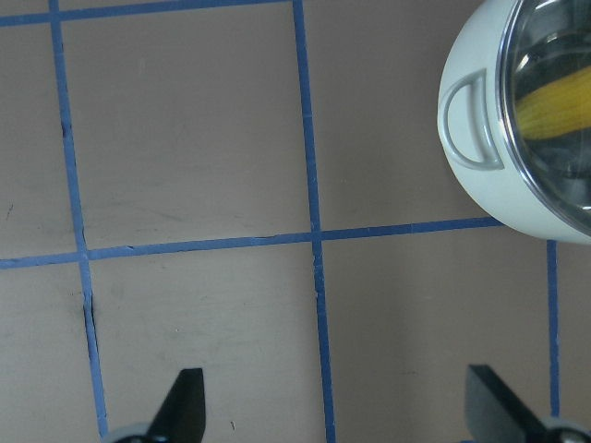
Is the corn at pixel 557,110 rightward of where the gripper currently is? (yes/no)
yes

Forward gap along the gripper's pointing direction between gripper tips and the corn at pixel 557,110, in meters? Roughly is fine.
The gripper's remaining advance to be level with the corn at pixel 557,110 is 0.19 meters.

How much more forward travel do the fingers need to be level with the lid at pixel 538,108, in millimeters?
The axial distance from the jaws to the lid at pixel 538,108 is 198 millimeters.

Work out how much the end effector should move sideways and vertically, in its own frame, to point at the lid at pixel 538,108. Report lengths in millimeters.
The alignment correction needed for the lid at pixel 538,108 in the end effector's frame is 182 millimeters right and 130 millimeters up.

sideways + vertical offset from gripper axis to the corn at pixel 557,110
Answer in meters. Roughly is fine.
The in-plane displacement from the gripper axis to the corn at pixel 557,110 amounts to 0.19 meters right and 0.13 meters up.

